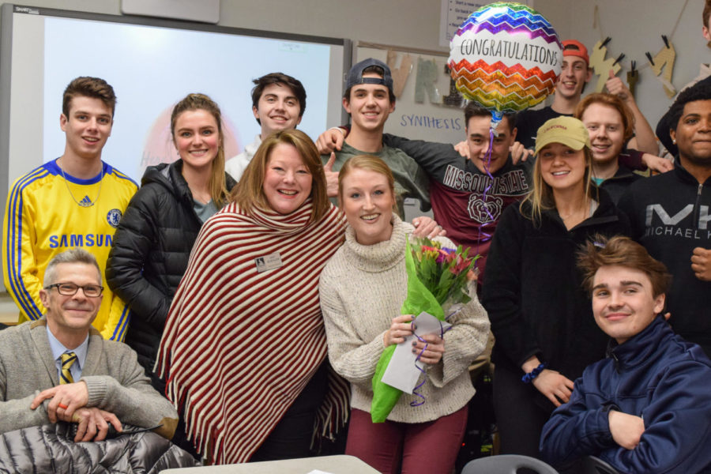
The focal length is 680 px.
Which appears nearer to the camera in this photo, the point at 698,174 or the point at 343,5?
the point at 698,174

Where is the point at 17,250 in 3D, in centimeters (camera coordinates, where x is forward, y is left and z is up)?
(244, 122, -5)

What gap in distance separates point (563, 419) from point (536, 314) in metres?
0.38

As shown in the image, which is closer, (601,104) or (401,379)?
(401,379)

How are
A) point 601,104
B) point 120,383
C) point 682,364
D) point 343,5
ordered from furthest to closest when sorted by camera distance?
point 343,5, point 601,104, point 120,383, point 682,364

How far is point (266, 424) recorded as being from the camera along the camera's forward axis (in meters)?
2.28

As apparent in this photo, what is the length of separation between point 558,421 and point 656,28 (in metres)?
2.69

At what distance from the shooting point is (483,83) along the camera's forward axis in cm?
228

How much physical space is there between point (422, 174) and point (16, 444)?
1812 mm

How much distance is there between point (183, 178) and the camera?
2557mm

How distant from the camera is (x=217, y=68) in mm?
3766

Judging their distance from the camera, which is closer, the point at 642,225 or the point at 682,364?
the point at 682,364

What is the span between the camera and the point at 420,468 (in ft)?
6.81

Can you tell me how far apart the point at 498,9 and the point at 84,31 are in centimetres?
226

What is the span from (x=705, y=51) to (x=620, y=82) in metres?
0.44

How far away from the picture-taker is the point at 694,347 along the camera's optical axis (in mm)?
1863

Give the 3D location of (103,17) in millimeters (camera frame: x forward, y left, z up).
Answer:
(3506, 1305, 1137)

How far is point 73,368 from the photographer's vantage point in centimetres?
211

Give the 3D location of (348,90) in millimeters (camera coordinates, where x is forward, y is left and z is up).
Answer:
(2805, 28, 608)

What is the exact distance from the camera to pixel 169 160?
3.72 m

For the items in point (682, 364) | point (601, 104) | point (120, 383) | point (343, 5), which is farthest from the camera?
point (343, 5)

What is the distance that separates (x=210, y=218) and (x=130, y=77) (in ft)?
5.80

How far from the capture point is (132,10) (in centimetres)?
354
